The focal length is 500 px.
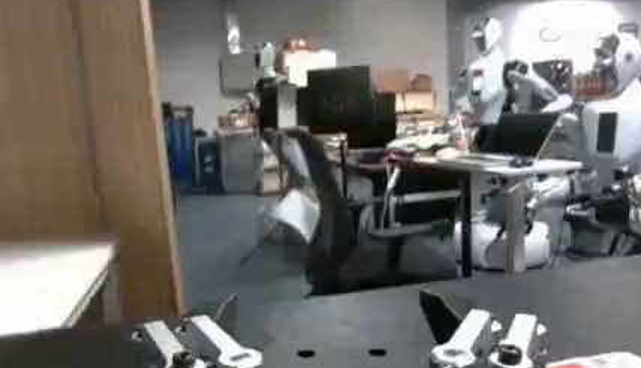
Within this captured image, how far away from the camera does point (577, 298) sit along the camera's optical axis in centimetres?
61.3

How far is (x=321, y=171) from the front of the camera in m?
1.80

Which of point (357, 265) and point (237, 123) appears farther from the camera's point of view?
point (237, 123)

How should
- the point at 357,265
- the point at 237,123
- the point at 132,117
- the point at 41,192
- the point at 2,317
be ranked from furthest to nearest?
the point at 237,123, the point at 357,265, the point at 41,192, the point at 132,117, the point at 2,317

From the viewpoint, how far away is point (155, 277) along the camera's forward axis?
114.5 cm

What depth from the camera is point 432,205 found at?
4.07 meters

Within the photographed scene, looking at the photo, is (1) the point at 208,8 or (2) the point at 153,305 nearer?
(2) the point at 153,305

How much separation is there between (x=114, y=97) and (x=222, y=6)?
5885 millimetres

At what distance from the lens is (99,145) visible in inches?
51.64

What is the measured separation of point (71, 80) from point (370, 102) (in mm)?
1572

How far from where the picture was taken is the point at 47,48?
1288 millimetres

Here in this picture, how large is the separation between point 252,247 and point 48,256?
115.69 inches

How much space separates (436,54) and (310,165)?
213.08 inches

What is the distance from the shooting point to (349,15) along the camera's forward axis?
671.3cm

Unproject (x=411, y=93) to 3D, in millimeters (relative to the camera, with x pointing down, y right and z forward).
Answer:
(-1233, 1231, 6773)

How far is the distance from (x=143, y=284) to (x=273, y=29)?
604.4 cm

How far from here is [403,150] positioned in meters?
2.47

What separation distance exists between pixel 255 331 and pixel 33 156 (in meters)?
1.04

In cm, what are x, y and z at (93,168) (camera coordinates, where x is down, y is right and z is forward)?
(-4.4, -64.0, 137.5)

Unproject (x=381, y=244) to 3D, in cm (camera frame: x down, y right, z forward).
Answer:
(20.9, 20.8, 171.1)

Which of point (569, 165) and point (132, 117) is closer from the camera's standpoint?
point (132, 117)

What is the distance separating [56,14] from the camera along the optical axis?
1.28 m

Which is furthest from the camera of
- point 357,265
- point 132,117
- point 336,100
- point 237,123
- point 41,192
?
point 237,123
